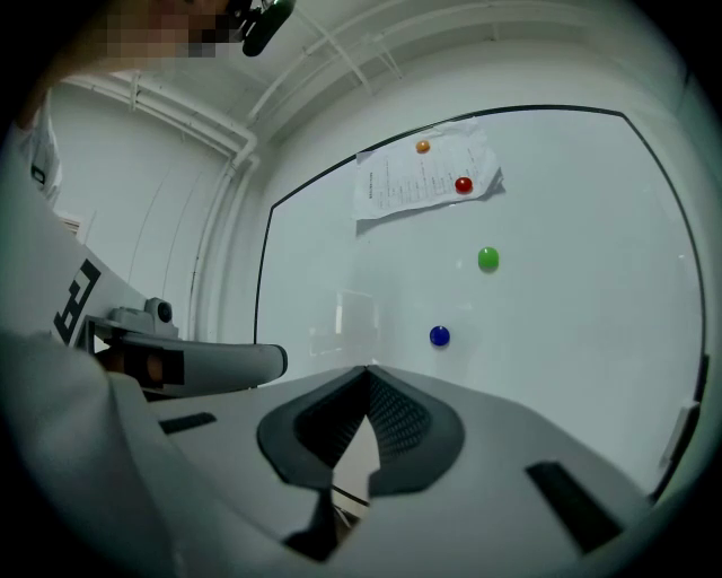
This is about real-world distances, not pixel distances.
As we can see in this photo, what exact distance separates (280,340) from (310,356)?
0.134 meters

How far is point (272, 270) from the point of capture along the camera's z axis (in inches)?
20.80

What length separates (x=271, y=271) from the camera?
20.83 inches

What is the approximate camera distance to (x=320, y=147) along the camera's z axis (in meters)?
1.195

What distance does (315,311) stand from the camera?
38.7 centimetres

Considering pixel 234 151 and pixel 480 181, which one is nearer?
pixel 480 181

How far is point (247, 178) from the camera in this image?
147.3 cm

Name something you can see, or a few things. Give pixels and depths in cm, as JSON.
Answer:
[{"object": "blue magnet", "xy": [438, 334], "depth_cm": 23.3}, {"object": "orange magnet", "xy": [423, 146], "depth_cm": 29.8}]

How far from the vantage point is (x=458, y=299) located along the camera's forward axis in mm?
235

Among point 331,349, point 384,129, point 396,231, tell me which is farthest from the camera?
point 384,129

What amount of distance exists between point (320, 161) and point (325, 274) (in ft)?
3.943

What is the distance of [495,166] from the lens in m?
0.207

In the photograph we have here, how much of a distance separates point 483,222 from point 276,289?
21.16 inches

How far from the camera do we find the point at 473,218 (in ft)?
0.783

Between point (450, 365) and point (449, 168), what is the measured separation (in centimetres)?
34.6

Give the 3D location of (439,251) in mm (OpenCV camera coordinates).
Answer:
(124, -56, 262)

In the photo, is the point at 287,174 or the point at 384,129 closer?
the point at 384,129

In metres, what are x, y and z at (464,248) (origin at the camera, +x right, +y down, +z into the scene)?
(0.158, -0.057, 0.241)
